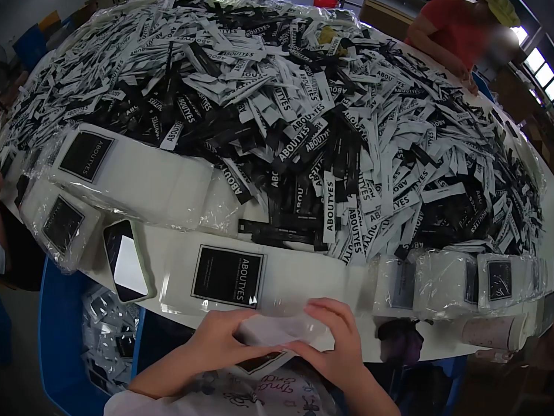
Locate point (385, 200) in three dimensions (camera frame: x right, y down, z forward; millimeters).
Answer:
(198, -14, 382)

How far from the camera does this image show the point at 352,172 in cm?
39.5

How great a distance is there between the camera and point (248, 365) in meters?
0.287

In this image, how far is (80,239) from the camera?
0.947 ft

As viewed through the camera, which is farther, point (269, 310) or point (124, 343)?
point (124, 343)

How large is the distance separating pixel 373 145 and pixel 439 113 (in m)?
0.268

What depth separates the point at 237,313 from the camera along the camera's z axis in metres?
0.223

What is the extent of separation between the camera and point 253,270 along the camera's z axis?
13.36 inches

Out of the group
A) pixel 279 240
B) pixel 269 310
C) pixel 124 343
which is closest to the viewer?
pixel 269 310

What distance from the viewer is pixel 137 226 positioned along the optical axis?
363 millimetres

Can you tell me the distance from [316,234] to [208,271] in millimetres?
190

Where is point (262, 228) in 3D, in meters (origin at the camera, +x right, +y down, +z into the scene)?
(-0.023, 0.033, 0.375)

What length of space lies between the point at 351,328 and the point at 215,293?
205 mm

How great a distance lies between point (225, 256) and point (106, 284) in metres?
0.252

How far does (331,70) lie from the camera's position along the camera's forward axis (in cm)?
45.6

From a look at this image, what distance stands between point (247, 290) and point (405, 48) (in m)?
1.155

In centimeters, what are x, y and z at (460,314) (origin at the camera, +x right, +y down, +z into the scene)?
(36.2, 20.8, 29.7)

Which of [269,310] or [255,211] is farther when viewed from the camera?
[255,211]

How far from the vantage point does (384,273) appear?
0.364m

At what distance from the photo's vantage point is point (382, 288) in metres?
0.352

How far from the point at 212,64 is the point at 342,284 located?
486 millimetres

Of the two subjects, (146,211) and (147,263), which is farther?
(147,263)

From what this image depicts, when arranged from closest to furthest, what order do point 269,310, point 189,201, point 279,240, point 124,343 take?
point 269,310 → point 189,201 → point 279,240 → point 124,343
